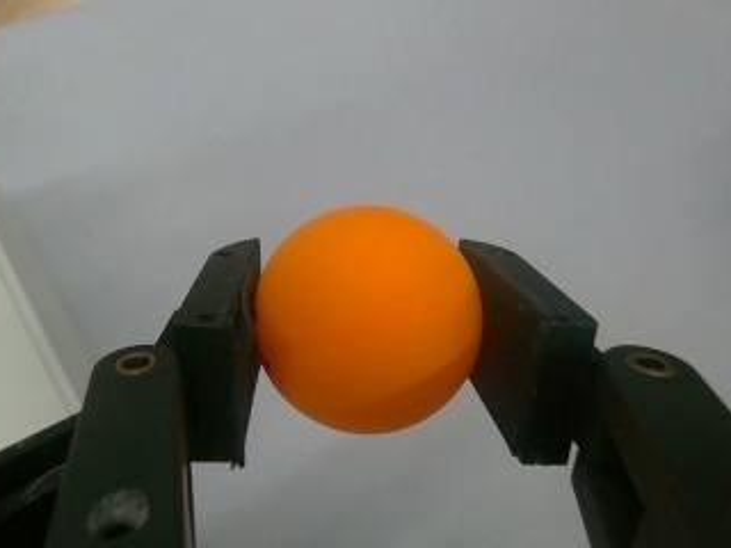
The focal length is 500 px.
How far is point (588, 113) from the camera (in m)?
0.300
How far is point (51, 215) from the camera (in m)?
0.238
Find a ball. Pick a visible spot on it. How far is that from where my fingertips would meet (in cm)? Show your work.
Where the fingertips would meet: pixel (352, 283), depth ≈ 11.2 cm
Ball: pixel (394, 364), depth ≈ 8.0 cm
Forward = object depth − fingertip depth = 8.0 − 11.2 = -3.2 cm
Right of the fingertips ≈ 0.4 cm
Down from the fingertips ≈ 1.3 cm
Total distance = √(forward² + right² + down²) = √((-3.2)² + 0.4² + 1.3²) = 3.5 cm
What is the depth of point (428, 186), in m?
0.264
